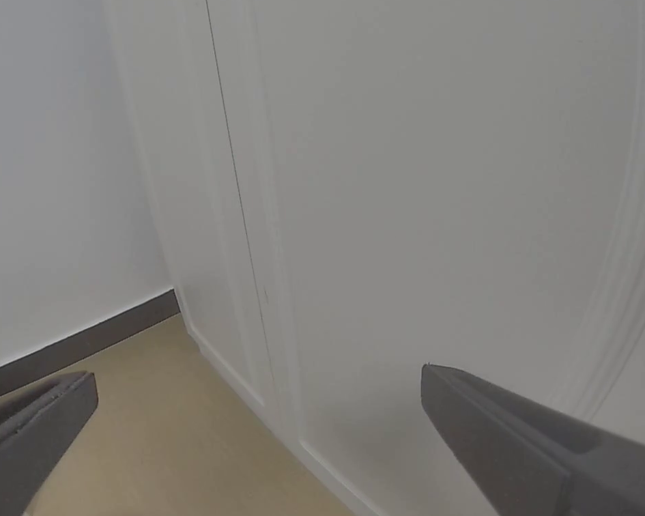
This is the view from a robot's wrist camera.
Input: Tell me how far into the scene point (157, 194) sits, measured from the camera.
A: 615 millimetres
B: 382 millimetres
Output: A
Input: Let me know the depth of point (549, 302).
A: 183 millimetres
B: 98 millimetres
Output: A
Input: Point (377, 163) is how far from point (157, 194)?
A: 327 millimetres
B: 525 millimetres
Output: B
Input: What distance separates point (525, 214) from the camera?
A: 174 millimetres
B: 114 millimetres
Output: A
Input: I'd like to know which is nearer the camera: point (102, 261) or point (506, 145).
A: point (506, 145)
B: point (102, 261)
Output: A
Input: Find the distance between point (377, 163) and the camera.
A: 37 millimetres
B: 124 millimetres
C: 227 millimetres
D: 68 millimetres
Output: C
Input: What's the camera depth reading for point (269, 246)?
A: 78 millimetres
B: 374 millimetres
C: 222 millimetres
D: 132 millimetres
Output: B
